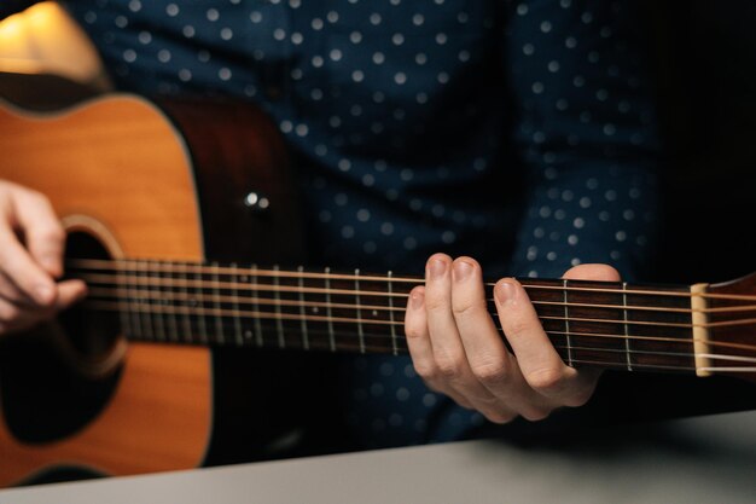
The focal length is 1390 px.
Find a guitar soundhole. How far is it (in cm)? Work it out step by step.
Pixel: (82, 318)
Endpoints: (81, 232), (94, 364)
Apparent size = sqrt((94 - 81)^2 + (364 - 232)^2) = 133 px
Real size ≈ 8.5 cm
Distance from the camera = focal length * real size / apparent size = 1390 * 8.5 / 133 = 88.8 cm
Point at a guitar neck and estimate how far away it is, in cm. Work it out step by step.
Pixel: (377, 313)
Endpoints: (92, 294), (691, 328)
Apparent size = sqrt((691 - 92)^2 + (328 - 294)^2) = 600 px
Real size ≈ 32.8 cm
Distance from the camera = focal length * real size / apparent size = 1390 * 32.8 / 600 = 76.0 cm
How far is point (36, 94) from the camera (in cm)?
90.0
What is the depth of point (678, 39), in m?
1.113
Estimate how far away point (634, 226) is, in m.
0.794
